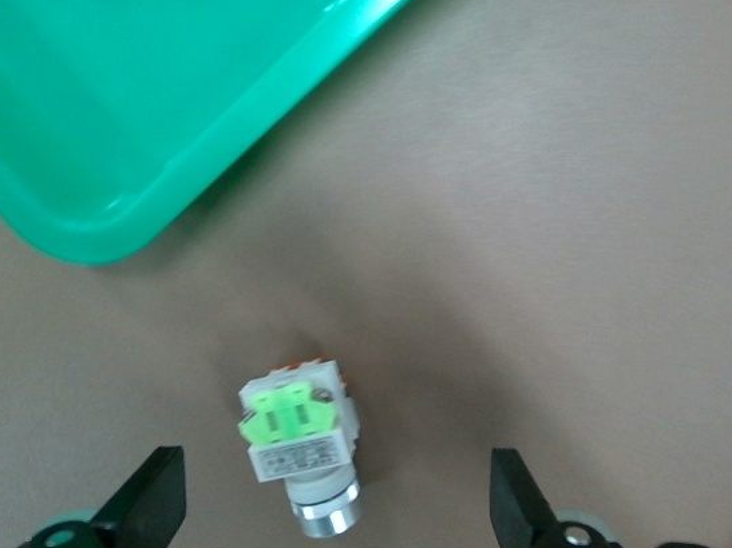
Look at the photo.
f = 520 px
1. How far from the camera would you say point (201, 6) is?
19.4 centimetres
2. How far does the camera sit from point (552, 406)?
20.9 centimetres
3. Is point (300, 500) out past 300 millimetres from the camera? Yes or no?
no
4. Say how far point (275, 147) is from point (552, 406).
15.1 centimetres
